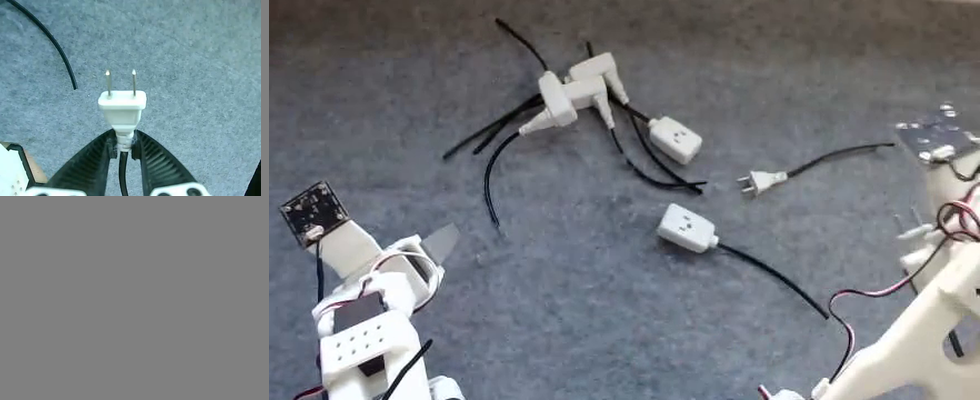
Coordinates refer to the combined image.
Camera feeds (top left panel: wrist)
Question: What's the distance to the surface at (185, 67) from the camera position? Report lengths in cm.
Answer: It's about 27.9 cm away.

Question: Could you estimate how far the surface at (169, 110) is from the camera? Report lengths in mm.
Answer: Somewhere near 289 mm.

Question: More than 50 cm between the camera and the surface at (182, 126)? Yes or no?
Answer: No

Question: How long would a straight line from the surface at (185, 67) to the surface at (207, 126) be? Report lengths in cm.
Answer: Roughly 11.5 cm in a straight line.

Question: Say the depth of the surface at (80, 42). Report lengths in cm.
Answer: 22.5 cm or so.

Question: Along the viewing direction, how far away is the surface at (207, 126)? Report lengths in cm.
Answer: Its depth is about 32.1 cm.

